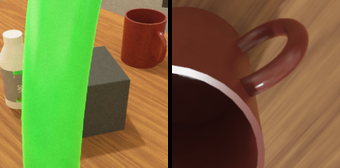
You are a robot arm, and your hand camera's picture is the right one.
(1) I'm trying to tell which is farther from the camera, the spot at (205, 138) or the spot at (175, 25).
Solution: spot at (205, 138)
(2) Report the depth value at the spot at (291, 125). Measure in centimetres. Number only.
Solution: 28.2
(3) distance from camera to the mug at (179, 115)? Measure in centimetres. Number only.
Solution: 26.8
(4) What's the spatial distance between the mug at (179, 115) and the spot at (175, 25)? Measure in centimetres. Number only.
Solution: 8.7
